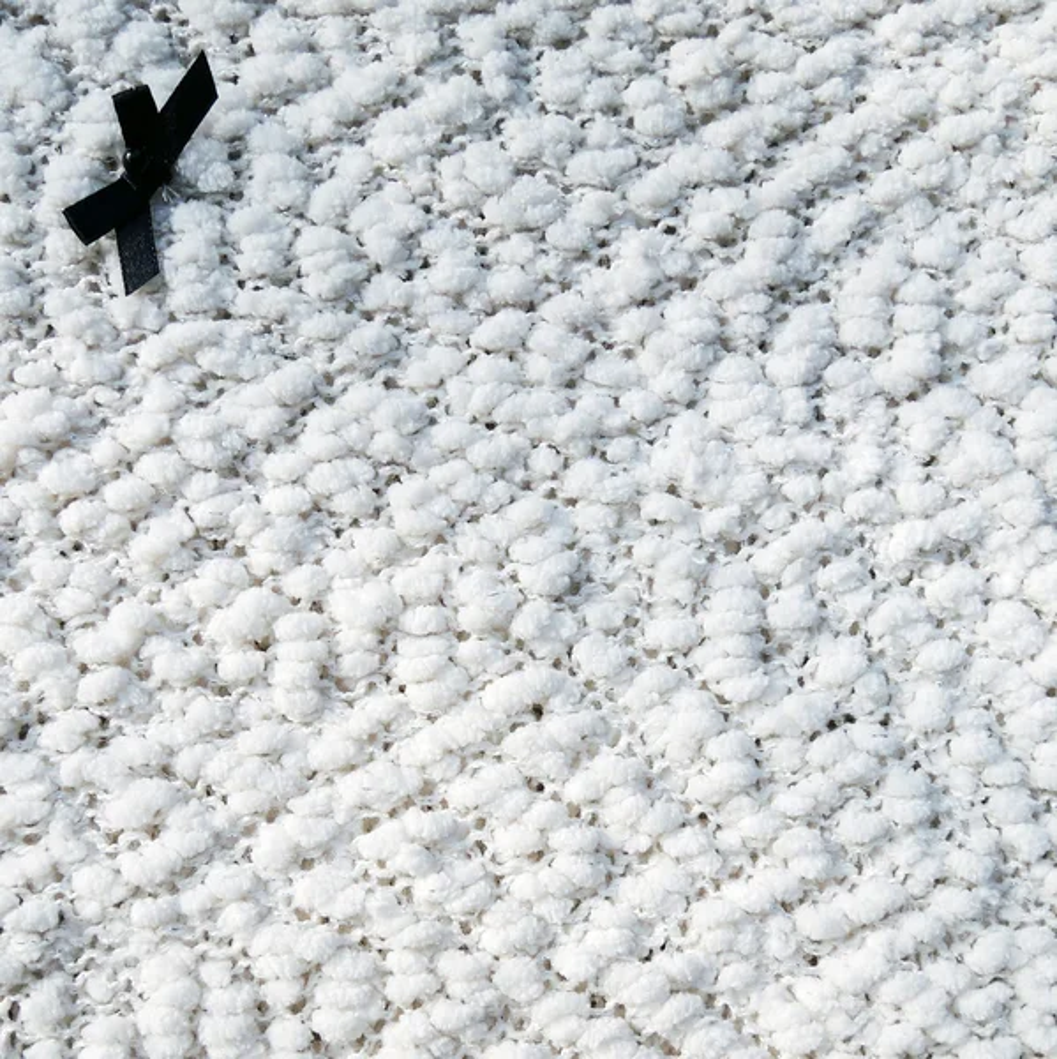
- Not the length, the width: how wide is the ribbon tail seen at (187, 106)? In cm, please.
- Approx. 0.5 centimetres.
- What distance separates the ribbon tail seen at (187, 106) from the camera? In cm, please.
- Approx. 25.2 centimetres.
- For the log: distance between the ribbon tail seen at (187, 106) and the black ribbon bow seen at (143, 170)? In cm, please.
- Approx. 1.0 centimetres.
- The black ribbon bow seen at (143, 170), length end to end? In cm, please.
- Approx. 3.2 centimetres.
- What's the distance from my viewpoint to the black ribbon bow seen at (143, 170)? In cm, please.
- Approx. 25.1 centimetres.
